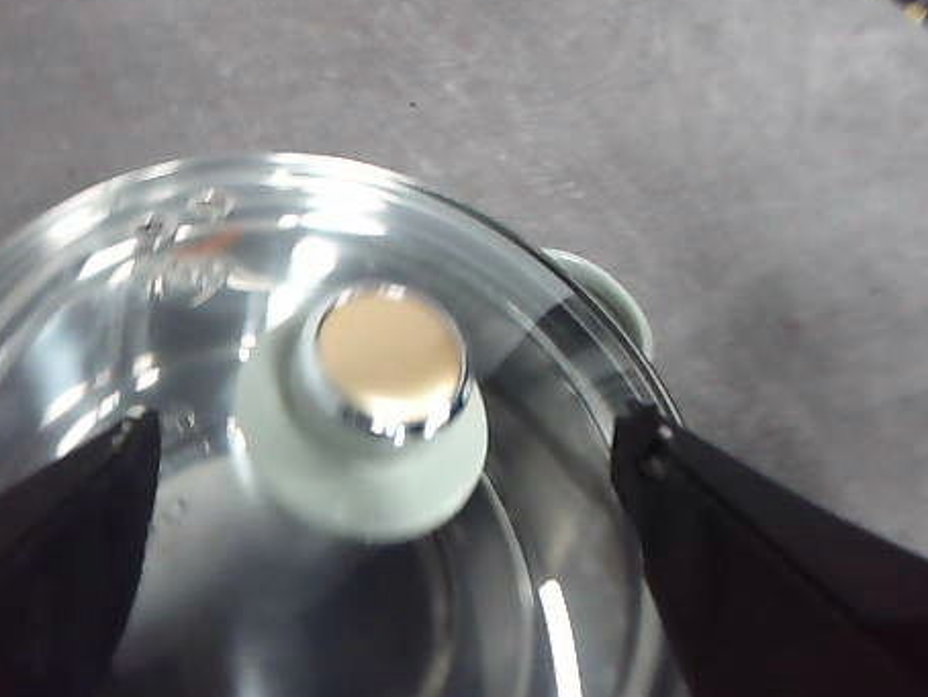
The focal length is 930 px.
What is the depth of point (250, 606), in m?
0.360
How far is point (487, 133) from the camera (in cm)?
61.6
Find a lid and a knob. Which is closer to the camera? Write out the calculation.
Lid: at (270, 391), depth ~ 24.8 cm
Knob: at (366, 411), depth ~ 22.4 cm
Compare the depths: 22.4 < 24.8
Closer: knob
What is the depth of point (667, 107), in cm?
69.4
